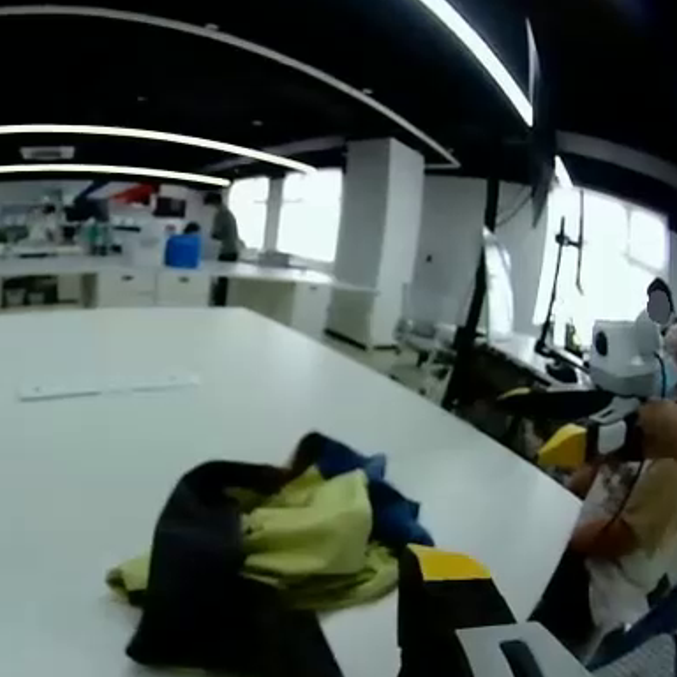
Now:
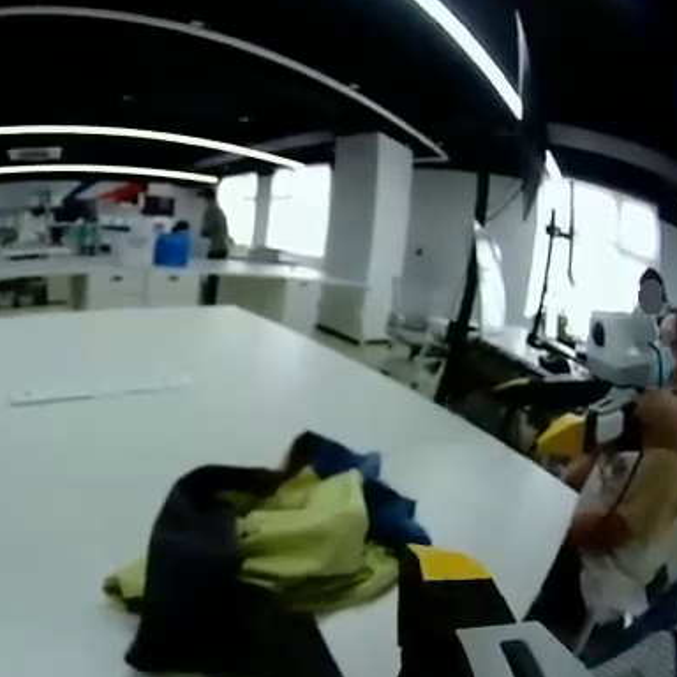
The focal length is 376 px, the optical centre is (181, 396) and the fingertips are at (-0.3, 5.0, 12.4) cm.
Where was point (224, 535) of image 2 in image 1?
[230, 530]
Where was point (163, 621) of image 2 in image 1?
[165, 615]
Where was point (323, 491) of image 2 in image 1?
[328, 490]
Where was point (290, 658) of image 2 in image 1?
[291, 655]
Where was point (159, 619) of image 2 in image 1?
[162, 613]
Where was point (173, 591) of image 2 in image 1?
[177, 585]
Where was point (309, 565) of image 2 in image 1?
[312, 562]
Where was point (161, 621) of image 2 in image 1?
[164, 615]
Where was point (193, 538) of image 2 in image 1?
[199, 533]
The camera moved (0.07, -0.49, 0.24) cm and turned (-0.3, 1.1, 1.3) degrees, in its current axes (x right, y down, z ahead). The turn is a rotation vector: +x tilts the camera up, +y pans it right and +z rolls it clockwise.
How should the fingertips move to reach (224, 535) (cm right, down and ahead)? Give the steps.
Same point in image 1: (230, 530)
Lens distortion: small
Corrected for the turn = (230, 530) rotated by (0.3, -1.1, -1.3) degrees = (226, 526)
Disparity in y = 526 − 535 = -9 px, too small to triangulate
Depth by eye ≈ 22.9 cm
Right of the camera ≈ 2.8 cm
Down from the camera ≈ 8.9 cm
Offset = (right, down, depth) − fingertips = (2.8, 8.9, 22.9) − (-0.3, 5.0, 12.4) = (3.1, 3.9, 10.5) cm
Would closing now pinch that exact spot? no
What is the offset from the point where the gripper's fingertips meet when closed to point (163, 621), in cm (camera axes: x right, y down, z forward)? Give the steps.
Same point in image 1: (165, 615)
Lens distortion: too large to triangulate
Depth by eye ≈ 19.3 cm
Right of the camera ≈ -1.1 cm
Down from the camera ≈ 13.3 cm
Offset = (right, down, depth) − fingertips = (-1.1, 13.3, 19.3) − (-0.3, 5.0, 12.4) = (-0.8, 8.3, 6.9) cm
Would closing now pinch that exact spot? no
